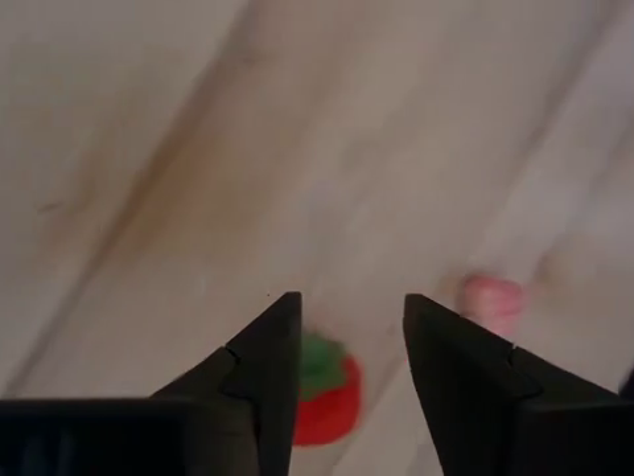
depth from camera for the green cap at 318,361
[cm] Roughly is fine. Don't use digits.
Answer:
sixteen centimetres
What's the range from the camera to pixel 366,433? [cm] Roughly is fine. Don't use digits.
Answer:
twenty centimetres
In three-dimensional space, how far apart are the green cap at 318,361 and pixel 95,109? [cm] Roughly is fine. Don't use digits.
Answer:
eleven centimetres
Quick one: depth of pixel 83,343? [cm] Roughly is fine. Don't use digits.
Answer:
fourteen centimetres
In three-dimensional space, how far apart are pixel 54,216 and pixel 83,343? [cm] Roughly is fine. Don't use digits.
Answer:
four centimetres
Any idea how far pixel 139,156 is from pixel 501,152? [cm] Roughly is fine. Don't use digits.
Answer:
fifteen centimetres
